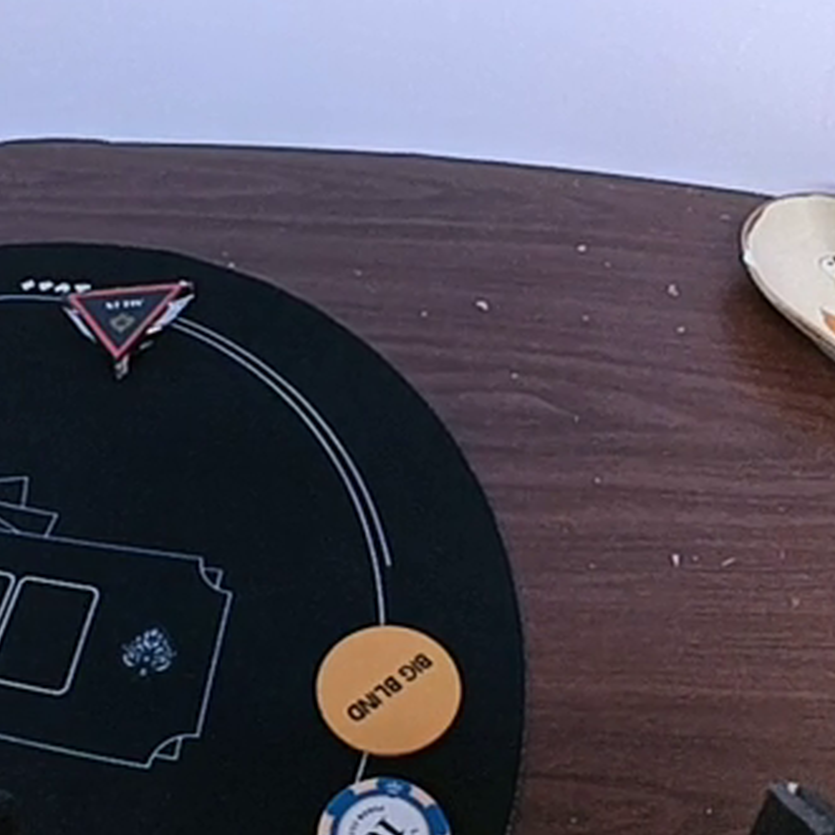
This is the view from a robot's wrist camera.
How far should the jaws open to grab the orange BIG BLIND button in cm?
I'd say 4.8 cm.

